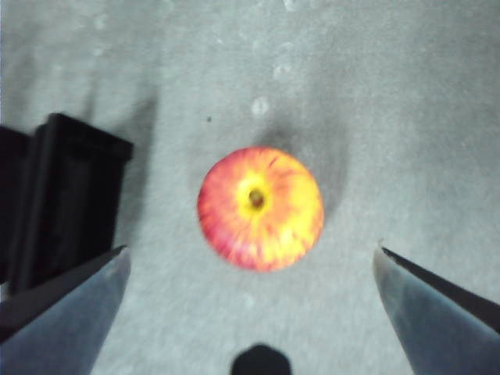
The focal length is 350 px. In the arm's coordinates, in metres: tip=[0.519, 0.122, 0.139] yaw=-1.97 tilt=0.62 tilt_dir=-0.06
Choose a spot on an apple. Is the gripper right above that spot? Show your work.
Apple: pixel (261, 208)
Where the gripper would land: (275, 256)
Error right in the image ≈ -0.007 m
Error up in the image ≈ 0.023 m
Image right, in the arm's axes = (cos(yaw), sin(yaw)) = (cos(-1.97), sin(-1.97)) = (-0.389, -0.921)
Image up, in the arm's axes = (-sin(yaw), cos(yaw)) = (0.921, -0.389)
Move = error right * image right + error up * image up = -0.007 * (-0.389, -0.921) + 0.023 * (0.921, -0.389) = (0.024, -0.002) m
New position = tip + move = (0.519, 0.122) + (0.024, -0.002) = (0.543, 0.120) m
Distance to move = sqrt(0.024^2 + (-0.002)^2) = 0.024 m
Lined up (within 0.02 m)? 0.024 >= 0.02, so no
